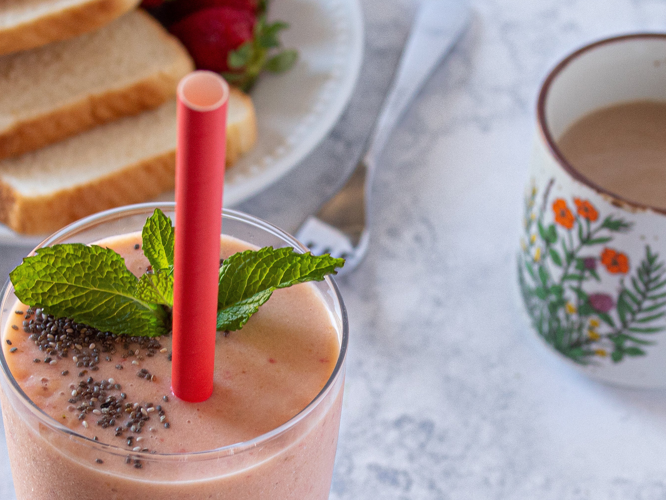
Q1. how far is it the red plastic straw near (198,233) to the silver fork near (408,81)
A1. 0.276 m

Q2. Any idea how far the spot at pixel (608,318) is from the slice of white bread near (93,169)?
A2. 0.188 m

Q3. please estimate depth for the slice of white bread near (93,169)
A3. 0.549 m

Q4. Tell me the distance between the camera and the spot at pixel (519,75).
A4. 0.604 m

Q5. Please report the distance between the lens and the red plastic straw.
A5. 0.327 m

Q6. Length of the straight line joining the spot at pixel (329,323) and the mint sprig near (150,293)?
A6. 0.044 m

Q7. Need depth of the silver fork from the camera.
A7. 0.583 m

